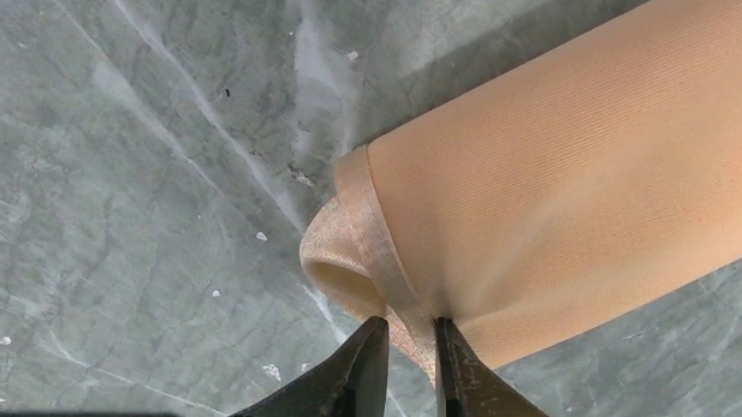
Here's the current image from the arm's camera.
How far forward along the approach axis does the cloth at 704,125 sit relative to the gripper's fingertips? 0.013 m
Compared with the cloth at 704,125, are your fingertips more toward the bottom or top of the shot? bottom
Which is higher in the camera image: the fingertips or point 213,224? point 213,224
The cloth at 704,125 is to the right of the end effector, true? yes
